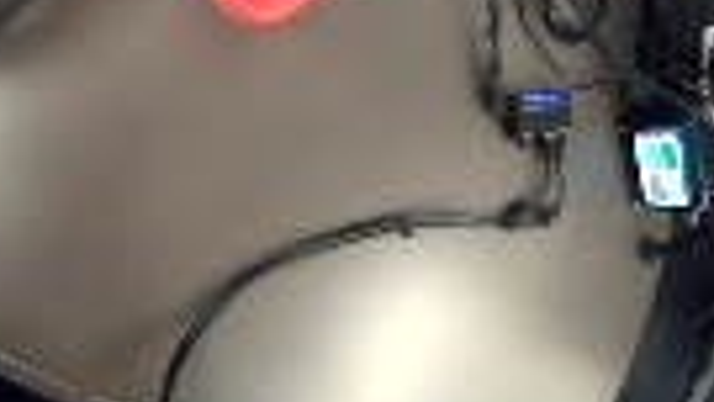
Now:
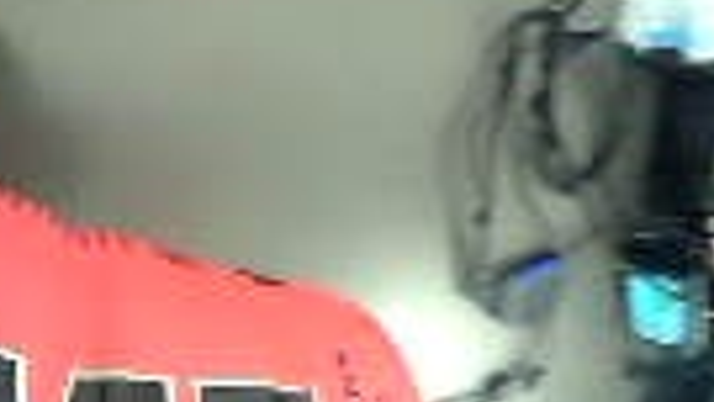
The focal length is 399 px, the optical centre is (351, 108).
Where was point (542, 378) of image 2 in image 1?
[556, 222]
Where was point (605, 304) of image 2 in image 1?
[611, 160]
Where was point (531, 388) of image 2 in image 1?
[546, 227]
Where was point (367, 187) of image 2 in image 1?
out of view
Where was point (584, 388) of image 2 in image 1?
[607, 250]
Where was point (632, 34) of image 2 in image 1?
out of view
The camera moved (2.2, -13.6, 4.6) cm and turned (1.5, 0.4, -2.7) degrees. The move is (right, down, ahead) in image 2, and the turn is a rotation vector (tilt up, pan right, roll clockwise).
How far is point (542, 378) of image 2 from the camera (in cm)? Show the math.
In image 1: (556, 222)
Lens distortion: too large to triangulate
Depth ≈ 33.3 cm
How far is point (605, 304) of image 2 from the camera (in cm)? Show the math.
In image 1: (611, 160)
Lens distortion: too large to triangulate
Depth ≈ 38.4 cm
